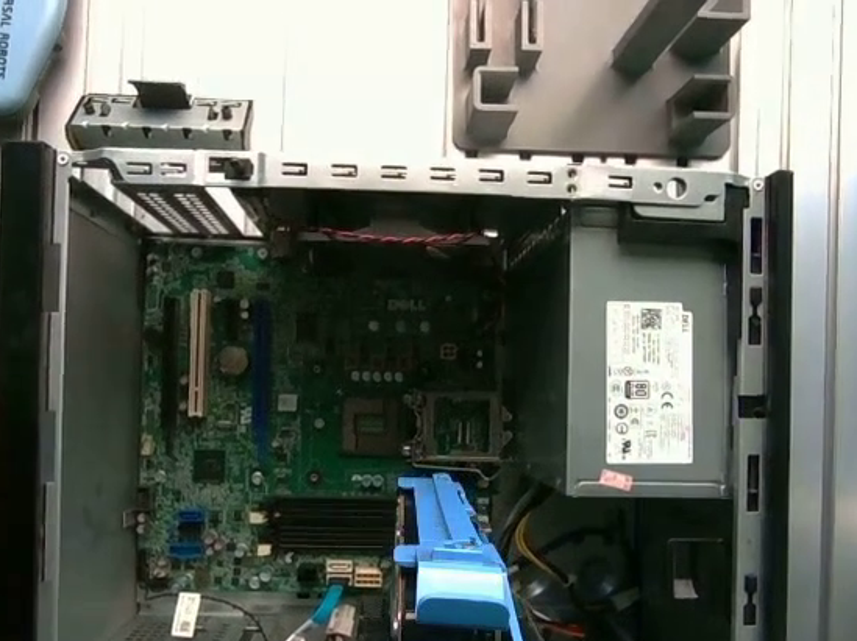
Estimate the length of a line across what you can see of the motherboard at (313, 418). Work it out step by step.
Actual span ≈ 24.9 cm
Endpoints: (142, 413), (508, 424)
Span in the image = √((508 − 142)² + (424 − 413)²) = 366 px
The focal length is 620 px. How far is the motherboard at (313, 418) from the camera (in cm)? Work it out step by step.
Depth = focal length × actual span ÷ span in the image = 620 × 24.9 ÷ 366 = 42.2 cm
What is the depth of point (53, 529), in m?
0.27
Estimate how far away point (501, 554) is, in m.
0.43
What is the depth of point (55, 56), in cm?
43.7
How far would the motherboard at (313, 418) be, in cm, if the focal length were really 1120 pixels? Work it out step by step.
Depth = focal length × actual span ÷ span in the image = 1120 × 24.9 ÷ 366 = 76.2 cm
